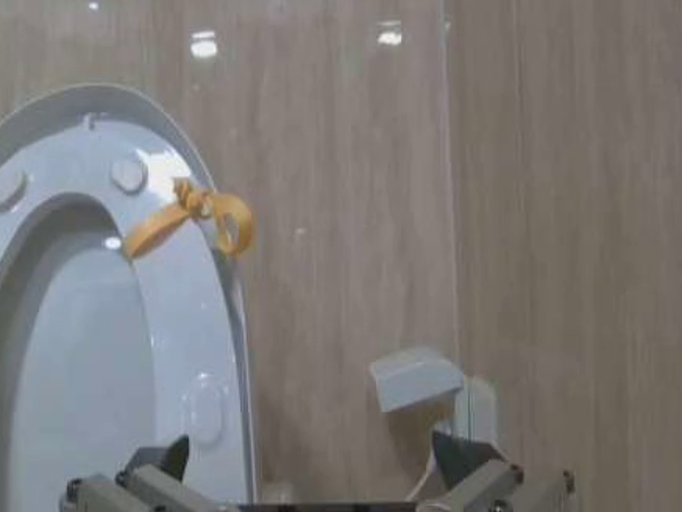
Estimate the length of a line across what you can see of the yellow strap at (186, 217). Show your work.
True size ≈ 10.5 cm
Edge pixels: (146, 219), (252, 216)
Size in pixels = √((252 - 146)² + (219 - 216)²) = 106 px
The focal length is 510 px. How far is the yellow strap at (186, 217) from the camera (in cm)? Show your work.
Depth = focal length × true size / size in pixels = 510 × 10.5 / 106 = 50.5 cm
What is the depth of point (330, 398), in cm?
77.0
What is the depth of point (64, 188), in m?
0.532
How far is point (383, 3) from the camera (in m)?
0.809
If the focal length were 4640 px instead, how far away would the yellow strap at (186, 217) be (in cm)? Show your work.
Depth = focal length × true size / size in pixels = 4640 × 10.5 / 106 = 459.6 cm
